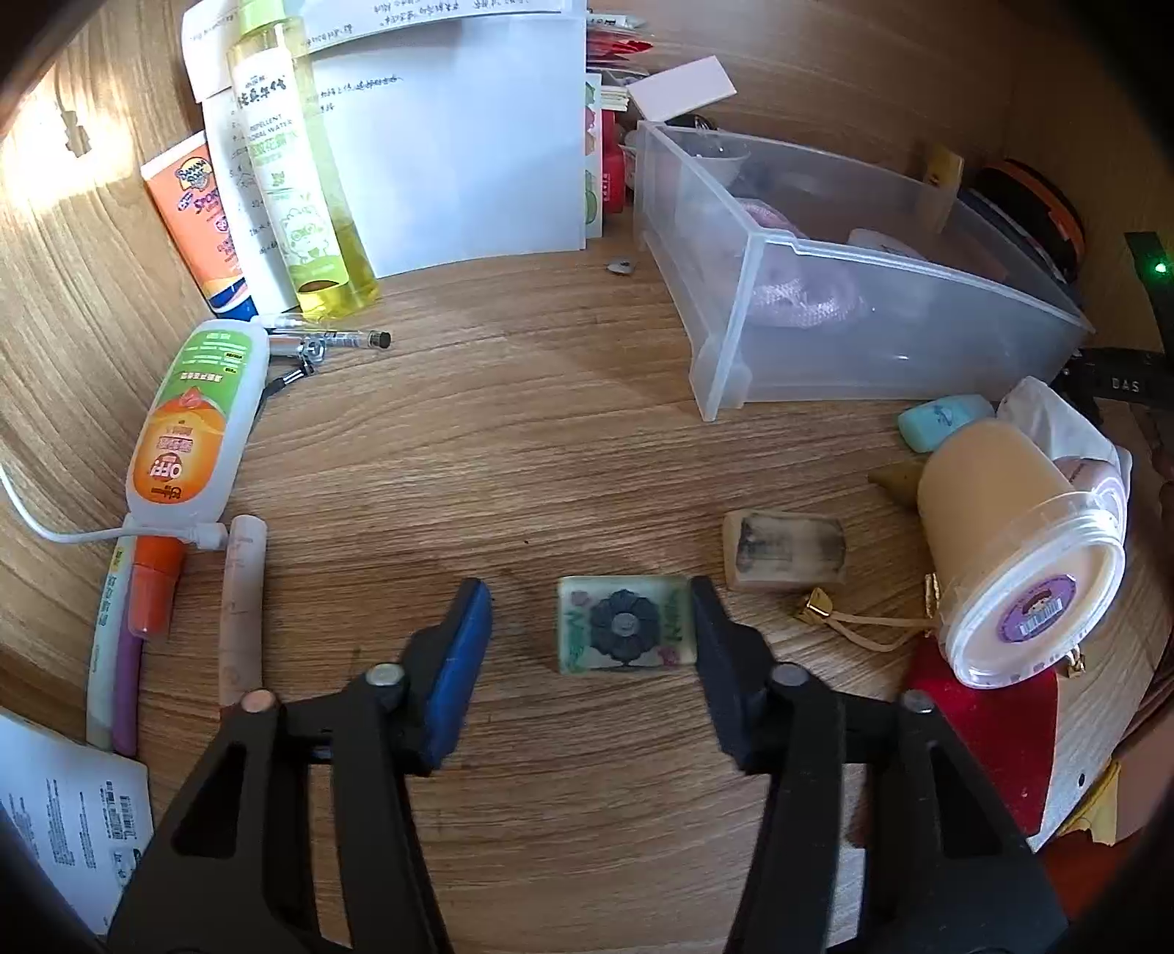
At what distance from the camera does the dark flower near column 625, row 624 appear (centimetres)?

11.2 cm

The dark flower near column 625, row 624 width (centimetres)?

1.9 cm

